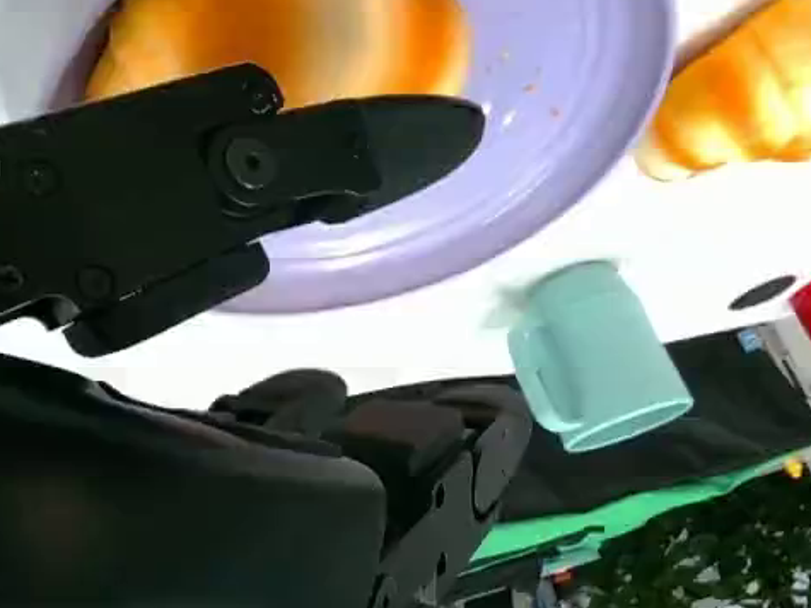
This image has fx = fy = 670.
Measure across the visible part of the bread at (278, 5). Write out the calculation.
True span: about 7.7 cm
Edge pixels: (122, 5), (458, 5)
Span in pixels = 458 - 122 = 336 px
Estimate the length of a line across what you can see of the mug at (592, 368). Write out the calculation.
True span: about 11.0 cm
Edge pixels: (545, 279), (629, 437)
Span in pixels = sqrt((629 - 545)^2 + (437 - 279)^2) = 179 px
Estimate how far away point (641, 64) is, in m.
0.212
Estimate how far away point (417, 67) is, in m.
0.157
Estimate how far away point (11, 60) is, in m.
0.172
